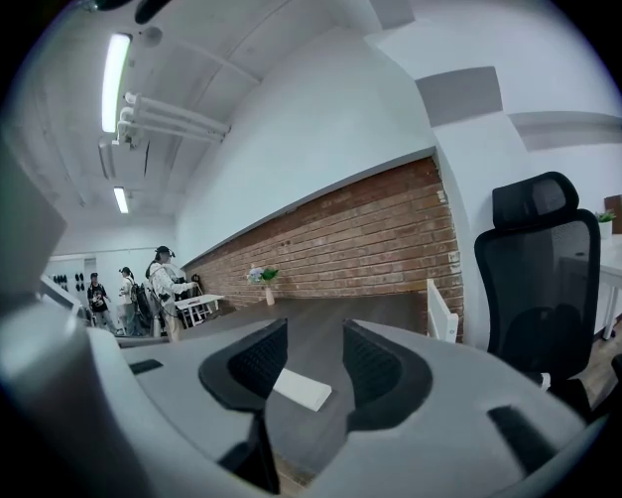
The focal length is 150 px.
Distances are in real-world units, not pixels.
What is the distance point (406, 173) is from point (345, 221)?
1.464 ft

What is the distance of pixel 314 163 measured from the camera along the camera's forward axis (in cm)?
82.7

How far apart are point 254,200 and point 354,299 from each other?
3.540ft

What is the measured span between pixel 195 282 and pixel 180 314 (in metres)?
0.94

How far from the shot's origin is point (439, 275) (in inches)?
24.42

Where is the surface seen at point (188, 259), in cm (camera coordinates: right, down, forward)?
(-271.5, 24.5, 279.9)

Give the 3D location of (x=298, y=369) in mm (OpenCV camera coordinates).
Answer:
(-38, 350, 367)

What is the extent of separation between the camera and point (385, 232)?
0.77m

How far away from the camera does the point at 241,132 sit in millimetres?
1293

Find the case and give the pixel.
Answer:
(301, 390)

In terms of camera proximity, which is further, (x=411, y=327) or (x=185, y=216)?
(x=185, y=216)

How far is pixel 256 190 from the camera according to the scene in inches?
45.81

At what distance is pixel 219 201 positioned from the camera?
1.61 meters

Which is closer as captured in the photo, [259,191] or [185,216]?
[259,191]

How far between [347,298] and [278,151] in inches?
45.31

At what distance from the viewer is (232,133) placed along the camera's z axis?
4.634 ft

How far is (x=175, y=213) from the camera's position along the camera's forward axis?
3790 millimetres

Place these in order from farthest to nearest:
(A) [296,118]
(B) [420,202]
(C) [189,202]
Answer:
(C) [189,202]
(A) [296,118]
(B) [420,202]
